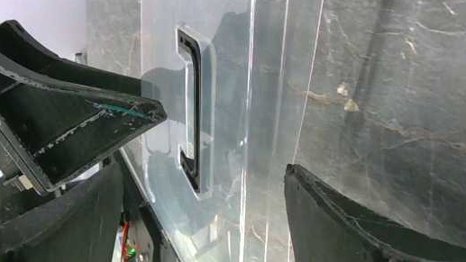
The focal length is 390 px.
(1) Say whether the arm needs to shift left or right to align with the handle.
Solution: Left.
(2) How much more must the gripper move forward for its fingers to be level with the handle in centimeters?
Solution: 12.8 cm.
